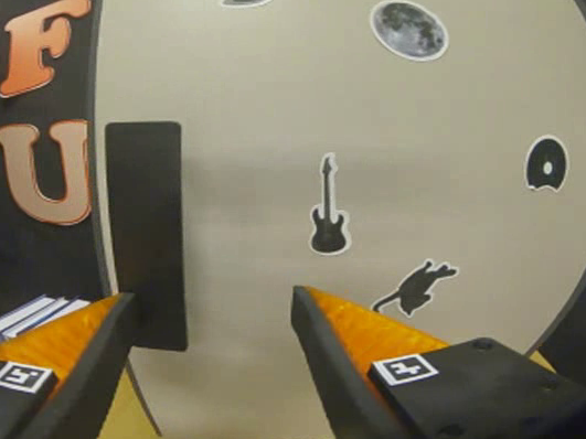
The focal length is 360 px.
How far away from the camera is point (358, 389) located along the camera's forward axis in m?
0.087

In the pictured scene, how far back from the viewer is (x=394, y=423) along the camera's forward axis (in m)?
0.071

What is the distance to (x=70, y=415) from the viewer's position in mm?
63

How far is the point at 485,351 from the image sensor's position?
0.091 meters

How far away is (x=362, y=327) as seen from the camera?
4.81 inches

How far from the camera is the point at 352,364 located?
0.100 metres

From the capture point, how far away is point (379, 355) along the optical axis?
10.4 cm

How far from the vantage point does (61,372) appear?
0.253ft
